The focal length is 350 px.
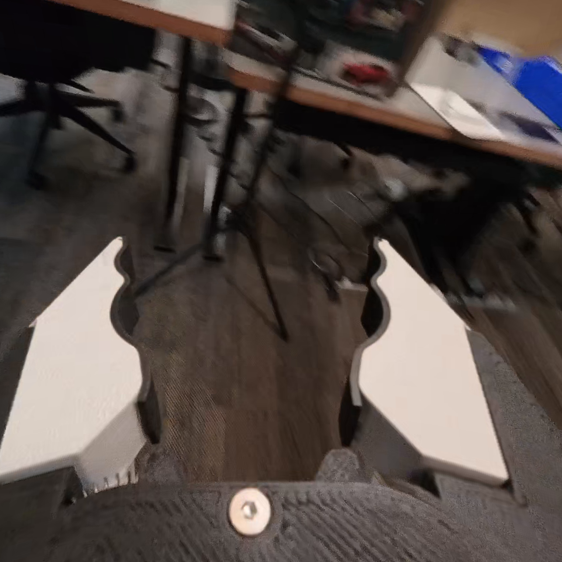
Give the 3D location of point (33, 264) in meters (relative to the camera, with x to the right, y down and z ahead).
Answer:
(-0.810, -0.056, 1.077)

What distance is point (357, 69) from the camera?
78.4cm

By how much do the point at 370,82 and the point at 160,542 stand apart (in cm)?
93.0

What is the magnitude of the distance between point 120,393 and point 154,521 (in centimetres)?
2.7

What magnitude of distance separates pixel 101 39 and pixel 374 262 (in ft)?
2.711

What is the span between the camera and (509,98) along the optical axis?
1.183m

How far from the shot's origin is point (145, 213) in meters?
1.362

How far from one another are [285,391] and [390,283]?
3.547 feet

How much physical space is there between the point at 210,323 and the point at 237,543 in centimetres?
115.5

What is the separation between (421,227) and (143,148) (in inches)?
55.96

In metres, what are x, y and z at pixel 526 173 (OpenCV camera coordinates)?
(0.699, -0.314, 1.070)

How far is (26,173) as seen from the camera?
4.198 feet

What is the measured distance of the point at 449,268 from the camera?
1.791 meters

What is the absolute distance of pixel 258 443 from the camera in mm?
1007

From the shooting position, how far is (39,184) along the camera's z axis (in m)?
1.245

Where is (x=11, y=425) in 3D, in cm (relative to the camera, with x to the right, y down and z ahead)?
(-4.9, 2.6, 6.1)

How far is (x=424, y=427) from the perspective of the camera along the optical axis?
6.9cm

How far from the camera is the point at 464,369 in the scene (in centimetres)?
8.1
